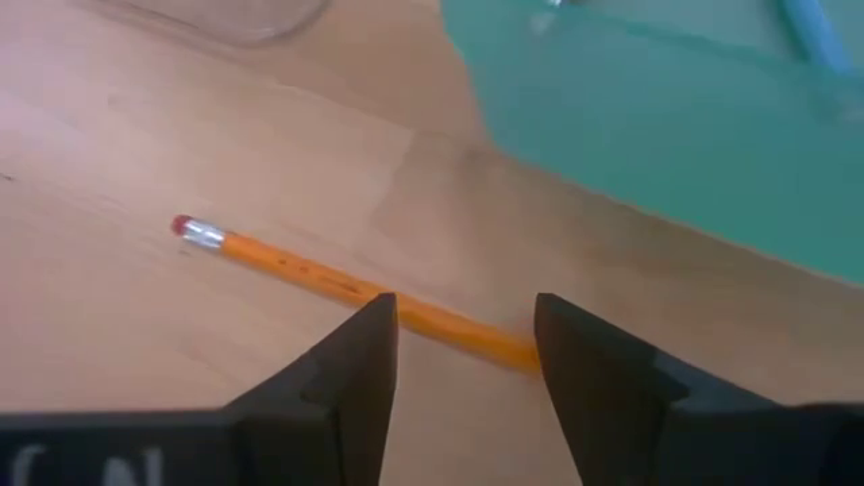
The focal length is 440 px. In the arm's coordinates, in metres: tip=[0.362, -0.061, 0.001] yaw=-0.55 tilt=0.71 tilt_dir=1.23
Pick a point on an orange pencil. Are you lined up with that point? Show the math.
Orange pencil: at (299, 274)
Going straight down, the gripper lands at: (480, 325)
Error right in the picture ≈ -0.056 m
Error up in the picture ≈ 0.017 m
Picture right, in the arm's axes = (cos(yaw), sin(yaw)) = (cos(-0.55), sin(-0.55)) = (0.853, -0.523)
Picture up, in the arm's axes = (-sin(yaw), cos(yaw)) = (0.523, 0.853)
Move = error right · picture right + error up · picture up = -0.056 · (0.853, -0.523) + 0.017 · (0.523, 0.853) = (-0.039, 0.044) m
Target = tip + move = (0.362, -0.061) + (-0.039, 0.044) = (0.323, -0.017) m
Distance to move = √((-0.039)² + 0.044²) = 0.059 m
Lined up (within 0.02 m)? 0.059 ≥ 0.02, so no
